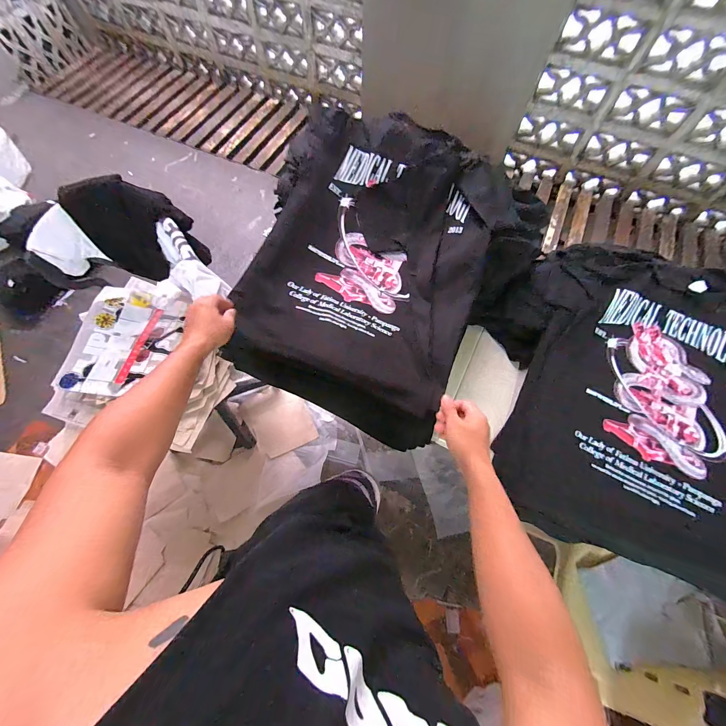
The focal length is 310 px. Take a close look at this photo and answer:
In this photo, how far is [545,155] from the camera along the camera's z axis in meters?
2.033

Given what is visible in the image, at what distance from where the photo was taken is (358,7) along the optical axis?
181.6cm

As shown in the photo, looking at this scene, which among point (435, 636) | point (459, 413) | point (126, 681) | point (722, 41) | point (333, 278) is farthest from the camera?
point (722, 41)

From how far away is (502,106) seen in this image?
6.240 ft

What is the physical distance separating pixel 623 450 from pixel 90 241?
137.6 cm

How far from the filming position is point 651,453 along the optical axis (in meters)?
0.608

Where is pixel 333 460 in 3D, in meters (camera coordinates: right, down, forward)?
(-0.125, 0.420, 1.311)

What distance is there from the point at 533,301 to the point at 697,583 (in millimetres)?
609

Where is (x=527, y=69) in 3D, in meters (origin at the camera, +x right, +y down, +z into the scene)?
(0.944, -1.677, 1.745)

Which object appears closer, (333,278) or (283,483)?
(333,278)

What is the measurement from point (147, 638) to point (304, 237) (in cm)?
69.4

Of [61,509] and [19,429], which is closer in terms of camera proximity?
[61,509]

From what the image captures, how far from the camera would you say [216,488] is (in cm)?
128.0

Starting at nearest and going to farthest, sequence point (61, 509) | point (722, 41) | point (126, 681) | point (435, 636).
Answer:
point (126, 681), point (61, 509), point (435, 636), point (722, 41)

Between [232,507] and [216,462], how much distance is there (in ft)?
0.661

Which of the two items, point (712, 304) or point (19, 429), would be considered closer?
point (712, 304)

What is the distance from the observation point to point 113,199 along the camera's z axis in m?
0.772

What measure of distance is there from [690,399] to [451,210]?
2.149 ft

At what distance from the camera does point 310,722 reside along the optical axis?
0.565ft

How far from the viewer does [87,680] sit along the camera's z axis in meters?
0.154

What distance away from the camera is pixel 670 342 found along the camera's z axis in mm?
706

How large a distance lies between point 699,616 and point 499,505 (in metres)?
0.902

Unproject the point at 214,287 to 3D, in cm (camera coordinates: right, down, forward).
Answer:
(-38.9, -19.8, 79.9)
